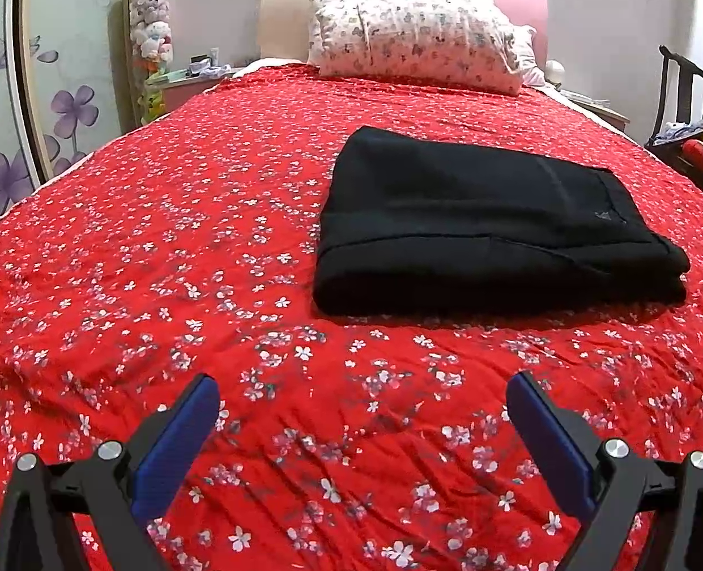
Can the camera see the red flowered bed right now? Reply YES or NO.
YES
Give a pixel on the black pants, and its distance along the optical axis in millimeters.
(485, 226), 219 millimeters
